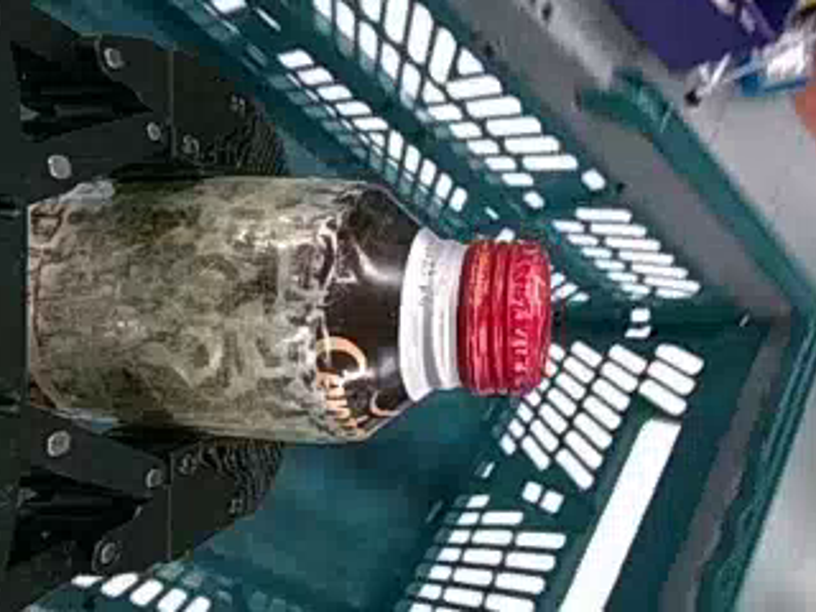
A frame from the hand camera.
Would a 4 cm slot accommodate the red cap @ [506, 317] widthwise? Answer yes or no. yes
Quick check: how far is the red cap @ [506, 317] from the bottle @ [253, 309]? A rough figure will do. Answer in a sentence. Going straight from the red cap @ [506, 317] to the bottle @ [253, 309] covers 6 cm.
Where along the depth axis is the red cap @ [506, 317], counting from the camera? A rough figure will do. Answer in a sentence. Seen from the camera, the red cap @ [506, 317] lies at a depth of 13 cm.
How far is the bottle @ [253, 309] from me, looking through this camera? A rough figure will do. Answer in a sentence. From where the picture was taken, the bottle @ [253, 309] is about 13 cm away.
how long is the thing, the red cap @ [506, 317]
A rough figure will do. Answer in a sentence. The actual length of the red cap @ [506, 317] is close to 4 cm.
